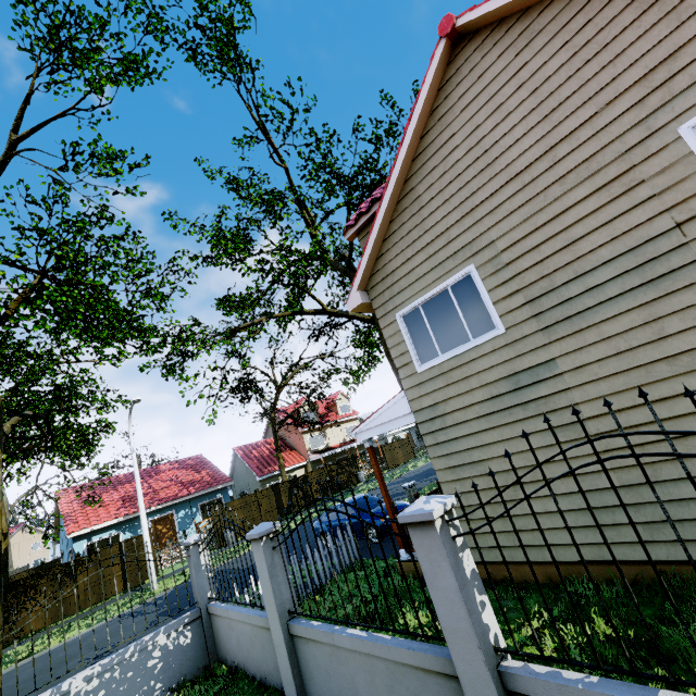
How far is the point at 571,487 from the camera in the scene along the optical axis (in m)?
5.44

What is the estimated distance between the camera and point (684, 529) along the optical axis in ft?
14.9

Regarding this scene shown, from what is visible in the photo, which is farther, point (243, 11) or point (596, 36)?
point (243, 11)

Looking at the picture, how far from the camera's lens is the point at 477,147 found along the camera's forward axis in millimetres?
6262

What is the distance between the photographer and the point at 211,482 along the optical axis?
27.7 metres

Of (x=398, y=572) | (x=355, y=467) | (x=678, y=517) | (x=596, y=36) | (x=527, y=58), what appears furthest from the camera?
(x=355, y=467)

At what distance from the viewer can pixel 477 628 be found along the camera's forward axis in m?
2.94

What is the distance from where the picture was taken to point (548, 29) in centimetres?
540

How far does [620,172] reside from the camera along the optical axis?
485 cm

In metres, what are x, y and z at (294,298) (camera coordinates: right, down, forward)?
(-4.01, -3.69, 25.92)

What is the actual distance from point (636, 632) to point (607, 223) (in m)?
5.24

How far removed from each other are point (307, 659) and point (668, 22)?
9695 mm

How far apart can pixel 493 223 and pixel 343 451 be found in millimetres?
33248

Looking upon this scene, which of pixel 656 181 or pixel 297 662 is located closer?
pixel 656 181

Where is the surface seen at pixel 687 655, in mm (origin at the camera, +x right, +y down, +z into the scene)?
(3490, 3155, 3574)

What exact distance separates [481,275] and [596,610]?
5.07 meters

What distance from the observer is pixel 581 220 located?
17.1 feet

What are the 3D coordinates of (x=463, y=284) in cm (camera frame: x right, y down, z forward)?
(220, -121, 662)

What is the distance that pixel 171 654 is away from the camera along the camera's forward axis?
22.1 feet

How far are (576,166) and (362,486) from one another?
27.5 m

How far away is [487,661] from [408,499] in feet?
44.9

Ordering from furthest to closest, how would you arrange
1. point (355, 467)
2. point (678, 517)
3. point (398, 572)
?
point (355, 467)
point (398, 572)
point (678, 517)
